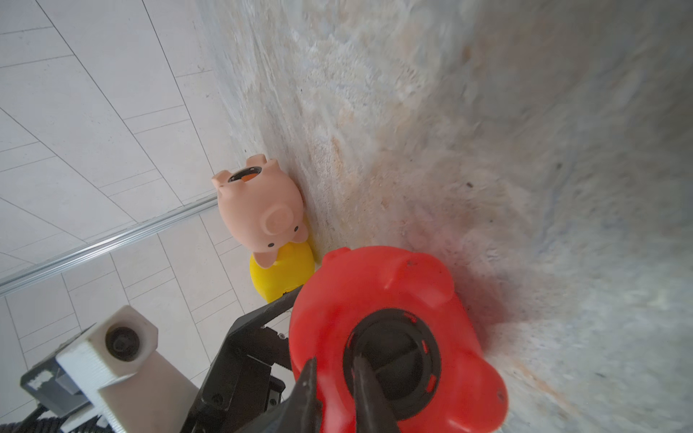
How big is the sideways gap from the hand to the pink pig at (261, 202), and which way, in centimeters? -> Left 8.7 centimeters
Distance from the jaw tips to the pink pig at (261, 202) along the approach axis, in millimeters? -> 197 millimeters
